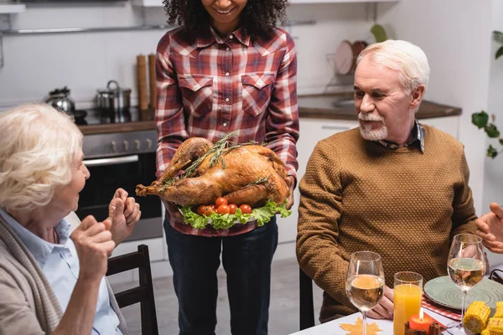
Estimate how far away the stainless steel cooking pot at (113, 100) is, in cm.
389.1
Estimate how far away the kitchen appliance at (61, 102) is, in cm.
368.8
